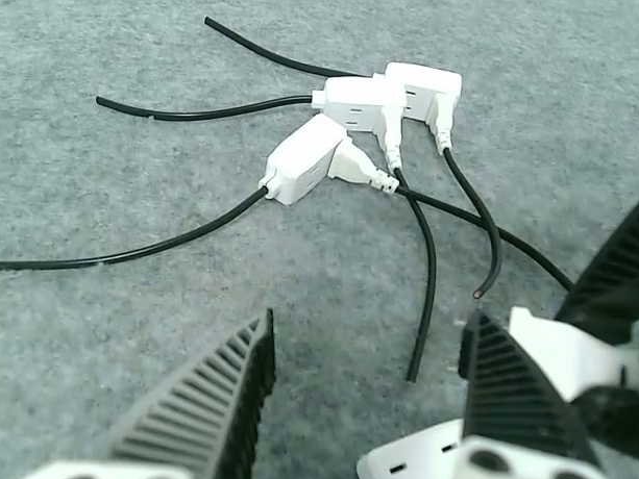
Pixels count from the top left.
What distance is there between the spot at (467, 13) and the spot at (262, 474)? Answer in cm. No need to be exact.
41 centimeters or so.

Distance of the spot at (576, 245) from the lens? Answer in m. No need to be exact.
Its depth is about 0.27 meters.

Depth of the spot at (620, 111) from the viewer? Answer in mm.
The spot at (620, 111) sits about 364 millimeters away.

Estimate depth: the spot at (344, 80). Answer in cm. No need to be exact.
I'd say 28 centimeters.

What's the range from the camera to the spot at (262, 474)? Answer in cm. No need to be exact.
18 centimeters from the camera.

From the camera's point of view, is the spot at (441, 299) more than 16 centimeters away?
Yes.

